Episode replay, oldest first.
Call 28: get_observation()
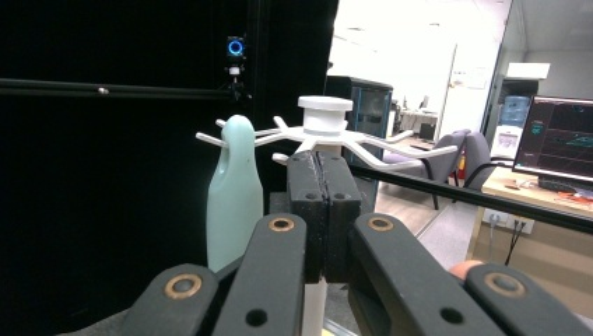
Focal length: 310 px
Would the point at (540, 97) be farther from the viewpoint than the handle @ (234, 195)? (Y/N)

Y.

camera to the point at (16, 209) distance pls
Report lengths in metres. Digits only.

0.90

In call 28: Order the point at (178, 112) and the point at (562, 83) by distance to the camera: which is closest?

point at (178, 112)

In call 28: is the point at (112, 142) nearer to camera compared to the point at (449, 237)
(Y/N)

Y.

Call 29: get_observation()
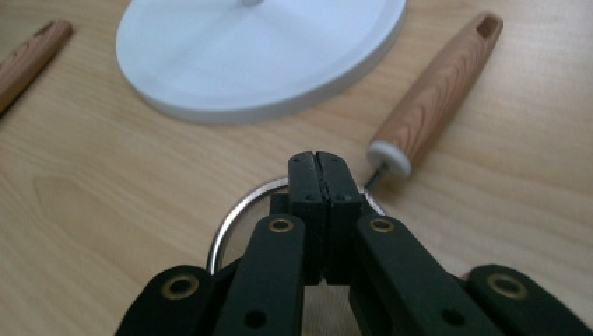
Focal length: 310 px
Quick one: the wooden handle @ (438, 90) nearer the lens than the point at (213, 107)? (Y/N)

Y.

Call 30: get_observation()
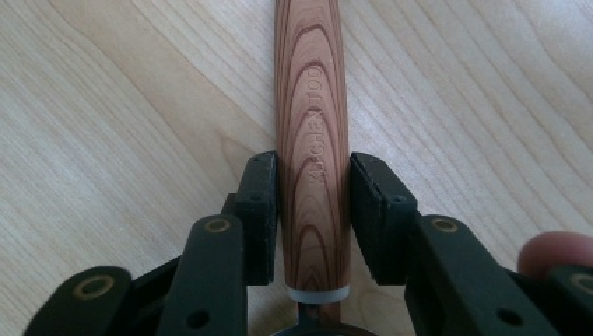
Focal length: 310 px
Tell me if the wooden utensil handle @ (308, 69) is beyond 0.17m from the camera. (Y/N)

N.

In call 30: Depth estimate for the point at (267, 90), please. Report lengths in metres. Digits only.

0.11

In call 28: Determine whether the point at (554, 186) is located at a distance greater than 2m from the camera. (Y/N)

N.

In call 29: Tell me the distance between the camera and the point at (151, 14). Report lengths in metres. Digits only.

0.23

